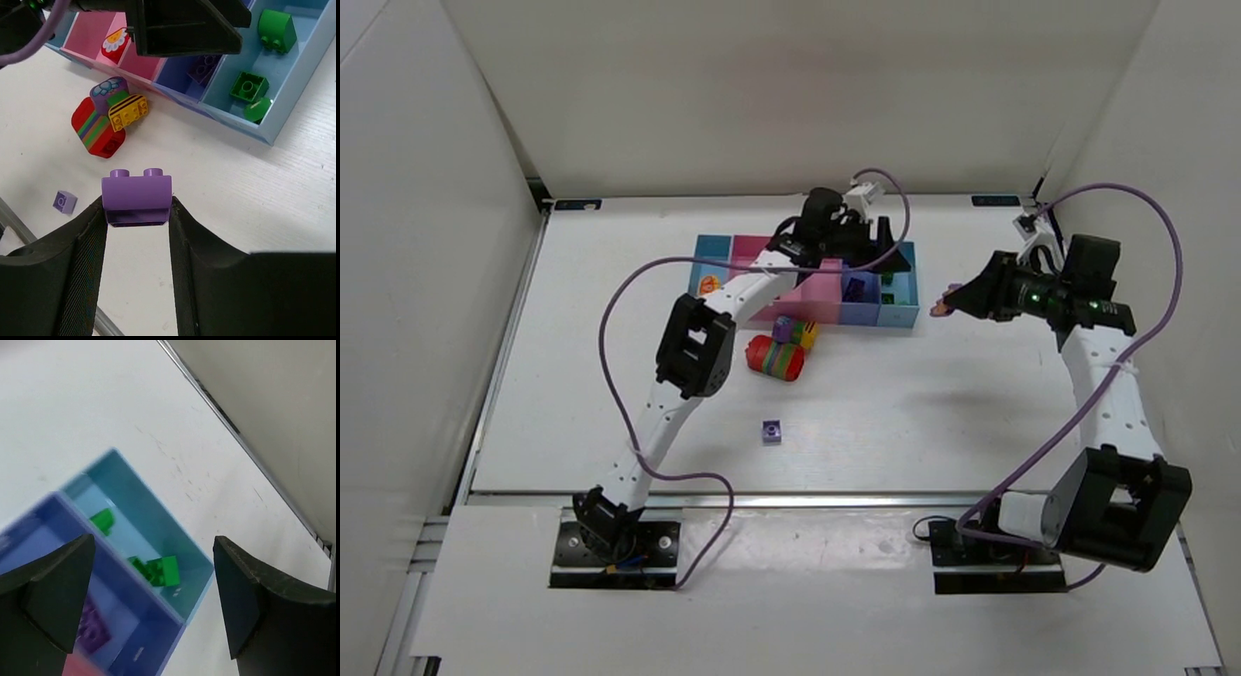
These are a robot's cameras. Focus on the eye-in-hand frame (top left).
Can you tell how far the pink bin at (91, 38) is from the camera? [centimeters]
49.9 centimeters.
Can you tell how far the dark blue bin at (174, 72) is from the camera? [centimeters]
36.2 centimeters.
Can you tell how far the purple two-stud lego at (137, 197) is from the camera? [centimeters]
12.5 centimeters.
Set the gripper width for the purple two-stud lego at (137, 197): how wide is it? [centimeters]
3.1 centimeters.
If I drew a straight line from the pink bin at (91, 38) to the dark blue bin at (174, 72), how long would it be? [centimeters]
22.6 centimeters.
